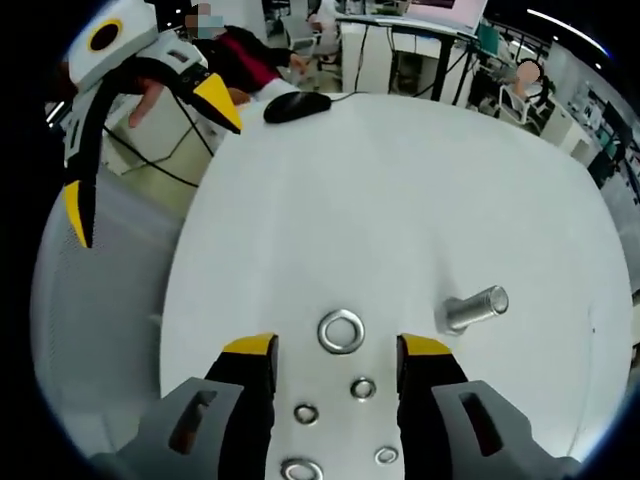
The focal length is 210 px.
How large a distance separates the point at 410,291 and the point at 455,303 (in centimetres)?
4.0

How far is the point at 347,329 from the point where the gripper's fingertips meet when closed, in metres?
0.029

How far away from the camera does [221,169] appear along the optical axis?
9.57 inches

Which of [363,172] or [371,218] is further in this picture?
[363,172]

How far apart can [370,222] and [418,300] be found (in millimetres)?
82

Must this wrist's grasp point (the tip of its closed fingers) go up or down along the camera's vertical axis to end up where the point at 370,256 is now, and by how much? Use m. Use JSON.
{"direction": "up", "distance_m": 0.052}

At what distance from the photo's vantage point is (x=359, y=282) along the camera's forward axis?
169 mm

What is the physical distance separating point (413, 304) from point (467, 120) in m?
0.373

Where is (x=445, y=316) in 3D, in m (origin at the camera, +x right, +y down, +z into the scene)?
(0.090, 0.055, 0.139)

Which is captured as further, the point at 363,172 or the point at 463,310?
the point at 363,172

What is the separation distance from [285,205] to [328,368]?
6.06 inches

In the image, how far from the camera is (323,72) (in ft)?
6.734

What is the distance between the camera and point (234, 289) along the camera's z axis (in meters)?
0.171

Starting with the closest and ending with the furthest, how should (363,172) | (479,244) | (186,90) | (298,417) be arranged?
(186,90)
(298,417)
(479,244)
(363,172)

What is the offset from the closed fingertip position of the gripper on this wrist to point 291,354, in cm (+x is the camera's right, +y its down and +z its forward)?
(-3.1, 2.1, 2.0)

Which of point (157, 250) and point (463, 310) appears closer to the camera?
point (463, 310)

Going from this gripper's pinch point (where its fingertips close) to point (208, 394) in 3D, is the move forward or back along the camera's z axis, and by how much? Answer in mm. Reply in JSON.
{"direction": "back", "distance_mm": 72}

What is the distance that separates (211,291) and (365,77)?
1.918 meters

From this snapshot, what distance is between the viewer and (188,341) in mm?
149

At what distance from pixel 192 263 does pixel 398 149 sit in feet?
0.895

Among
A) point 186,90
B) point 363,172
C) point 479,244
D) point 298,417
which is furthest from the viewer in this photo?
point 363,172

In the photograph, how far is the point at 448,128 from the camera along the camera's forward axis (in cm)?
27.0

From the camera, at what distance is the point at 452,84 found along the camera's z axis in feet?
3.892

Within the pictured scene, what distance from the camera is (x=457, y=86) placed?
1.186 meters

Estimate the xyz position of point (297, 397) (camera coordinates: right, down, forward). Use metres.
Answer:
(-0.023, 0.115, 0.129)

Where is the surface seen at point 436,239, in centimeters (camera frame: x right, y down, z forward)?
(10.2, -0.5, 18.2)

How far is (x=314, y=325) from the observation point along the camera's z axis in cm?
15.5
